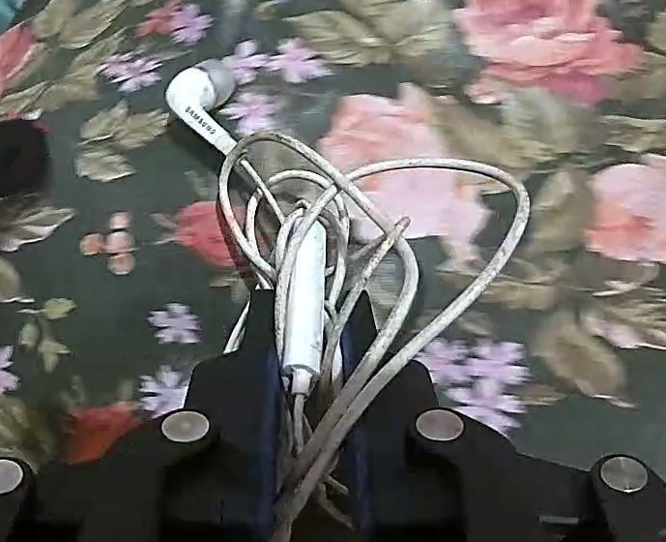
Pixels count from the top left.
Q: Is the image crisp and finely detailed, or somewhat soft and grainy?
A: Somewhat soft and grainy
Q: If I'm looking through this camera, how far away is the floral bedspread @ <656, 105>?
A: 0.146 m from the camera.
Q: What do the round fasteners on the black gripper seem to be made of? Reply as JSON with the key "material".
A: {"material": "metal"}
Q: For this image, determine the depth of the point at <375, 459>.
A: It's roughly 0.079 m from the lens.
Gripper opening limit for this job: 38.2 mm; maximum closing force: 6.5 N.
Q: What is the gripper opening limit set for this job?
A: 38.2 mm
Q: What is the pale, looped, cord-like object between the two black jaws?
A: Wired earphones
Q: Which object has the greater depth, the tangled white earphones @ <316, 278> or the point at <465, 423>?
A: That's the tangled white earphones @ <316, 278>.
